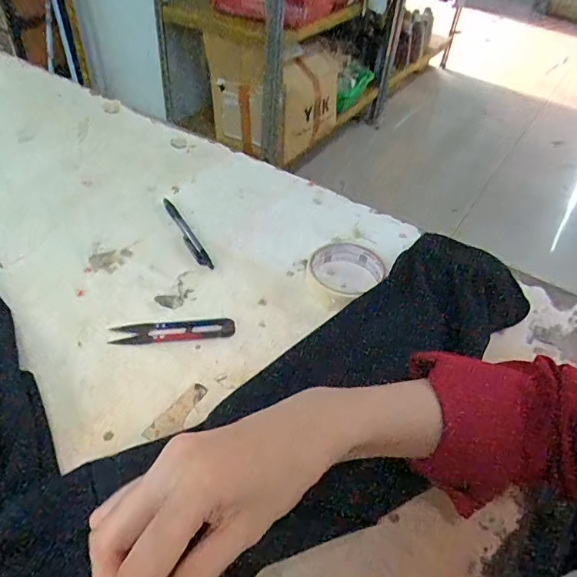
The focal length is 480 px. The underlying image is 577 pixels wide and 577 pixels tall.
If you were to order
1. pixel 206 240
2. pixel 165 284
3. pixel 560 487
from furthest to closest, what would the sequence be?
pixel 206 240 > pixel 165 284 > pixel 560 487

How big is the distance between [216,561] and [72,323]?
1.058ft

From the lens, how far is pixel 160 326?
470 mm

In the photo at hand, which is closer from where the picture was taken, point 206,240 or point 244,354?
point 244,354

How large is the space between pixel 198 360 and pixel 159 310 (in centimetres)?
7.4

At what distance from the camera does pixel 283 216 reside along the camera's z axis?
63.1cm

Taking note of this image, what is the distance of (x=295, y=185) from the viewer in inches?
26.10

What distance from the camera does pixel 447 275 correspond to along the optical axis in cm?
51.9

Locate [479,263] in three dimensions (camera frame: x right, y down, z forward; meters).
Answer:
(0.208, -0.027, 0.524)

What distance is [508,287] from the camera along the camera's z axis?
1.719 ft

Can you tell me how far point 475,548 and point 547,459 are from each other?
0.09 m

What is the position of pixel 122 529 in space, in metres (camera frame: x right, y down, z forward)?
(-0.071, 0.104, 0.208)

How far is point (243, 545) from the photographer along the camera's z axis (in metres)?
0.22

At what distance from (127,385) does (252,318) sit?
13.4 centimetres

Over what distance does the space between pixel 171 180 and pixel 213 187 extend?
57mm

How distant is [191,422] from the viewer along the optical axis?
1.313ft

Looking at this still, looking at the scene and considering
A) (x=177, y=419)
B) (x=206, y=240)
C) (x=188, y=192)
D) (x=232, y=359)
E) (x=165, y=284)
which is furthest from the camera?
(x=188, y=192)

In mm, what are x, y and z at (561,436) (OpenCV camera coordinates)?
(178, 96, 314)

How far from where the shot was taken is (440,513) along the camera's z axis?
36.2cm

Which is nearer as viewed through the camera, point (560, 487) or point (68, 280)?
point (560, 487)

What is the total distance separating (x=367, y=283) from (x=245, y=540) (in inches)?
13.62

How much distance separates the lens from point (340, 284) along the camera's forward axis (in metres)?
0.53

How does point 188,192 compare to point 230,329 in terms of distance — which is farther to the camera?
point 188,192
